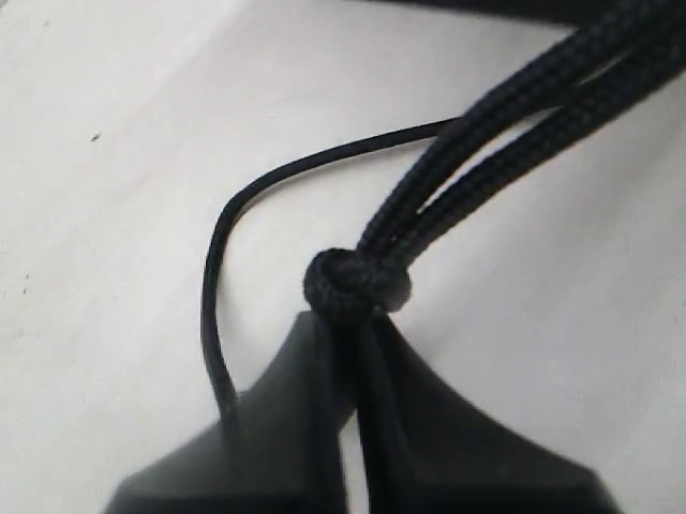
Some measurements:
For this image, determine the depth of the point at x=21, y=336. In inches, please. It's roughly 10.1in from the lens.
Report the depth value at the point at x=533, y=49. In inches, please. 9.6in.
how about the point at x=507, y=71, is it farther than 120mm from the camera yes
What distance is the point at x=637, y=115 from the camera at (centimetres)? Estimated at 22.3cm.
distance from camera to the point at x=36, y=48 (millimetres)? Around 321mm.
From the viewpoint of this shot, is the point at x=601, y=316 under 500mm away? yes
